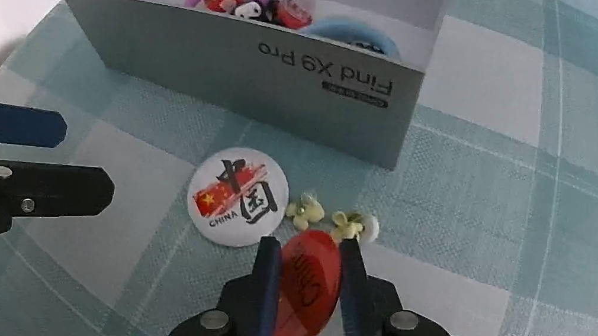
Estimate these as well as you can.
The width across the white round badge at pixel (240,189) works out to 4 cm.
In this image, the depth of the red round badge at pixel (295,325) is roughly 11 cm.
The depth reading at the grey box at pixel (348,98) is 12 cm.
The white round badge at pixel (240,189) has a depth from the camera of 14 cm.
